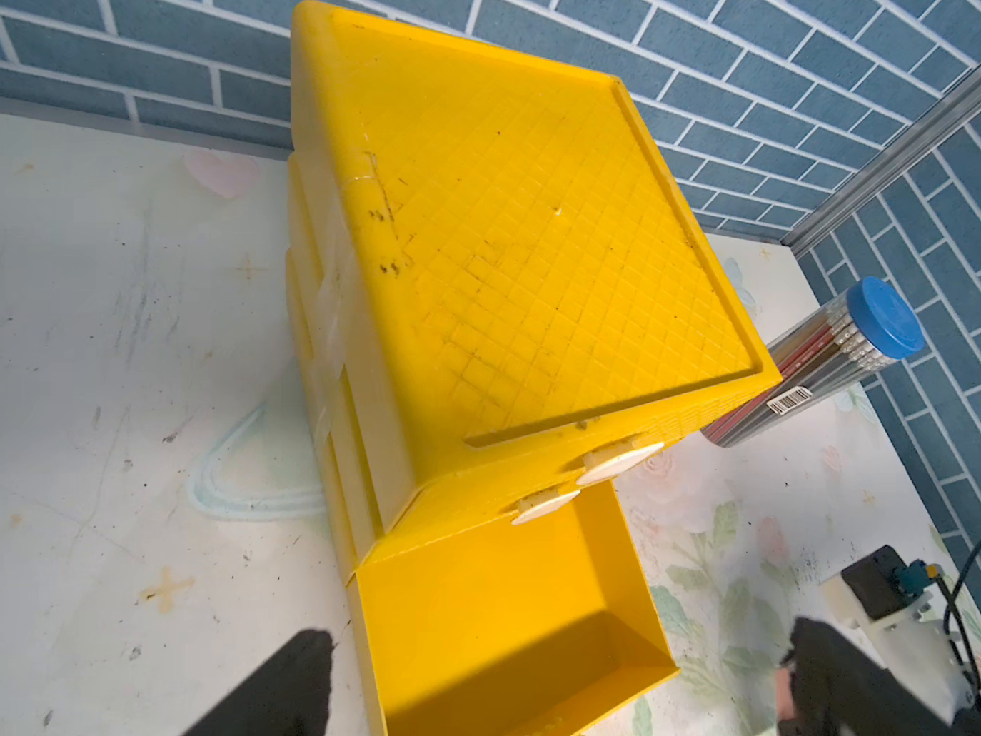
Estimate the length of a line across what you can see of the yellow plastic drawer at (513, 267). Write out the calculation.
Physical size ≈ 21.4 cm
Edge pixels: (436, 33), (585, 482)
Size in pixels = √((585 − 436)² + (482 − 33)²) = 473 px
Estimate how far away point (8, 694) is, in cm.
22.8
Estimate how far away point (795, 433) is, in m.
0.59
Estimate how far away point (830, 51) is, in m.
0.53
